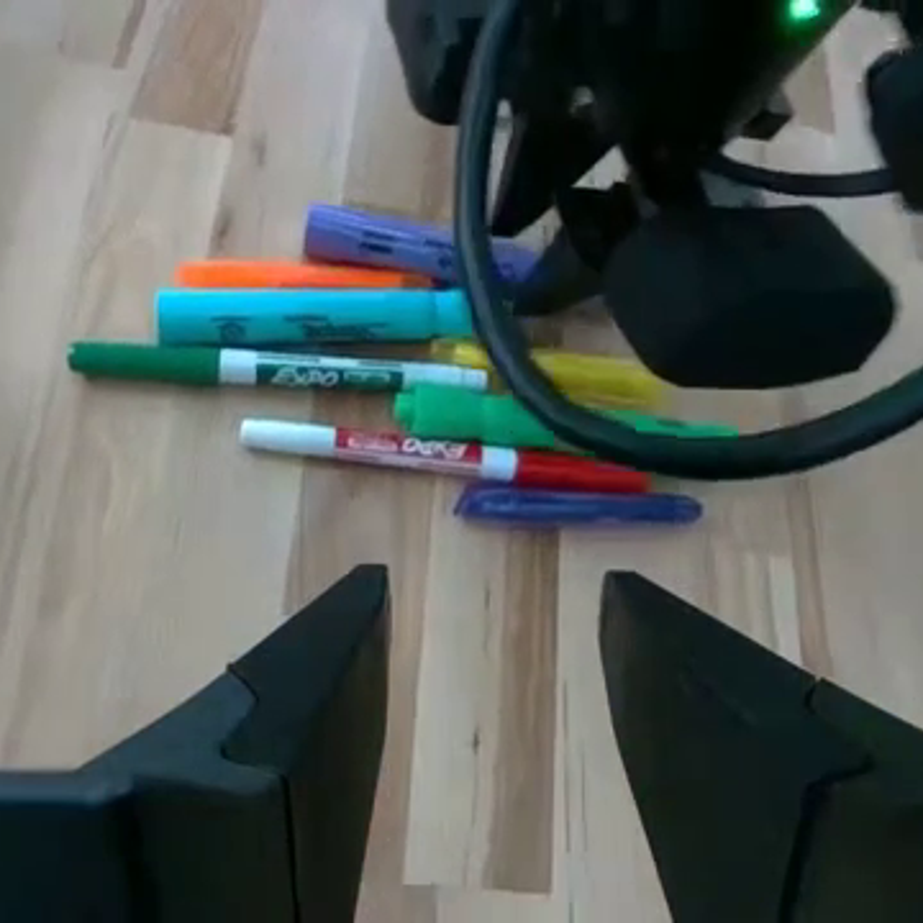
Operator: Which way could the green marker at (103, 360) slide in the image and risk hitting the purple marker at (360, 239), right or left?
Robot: Right.
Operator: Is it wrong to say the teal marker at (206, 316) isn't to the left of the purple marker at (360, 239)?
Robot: Yes.
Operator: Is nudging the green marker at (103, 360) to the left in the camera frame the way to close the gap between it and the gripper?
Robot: No.
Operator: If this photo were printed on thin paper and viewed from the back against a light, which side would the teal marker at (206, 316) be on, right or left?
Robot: Right.
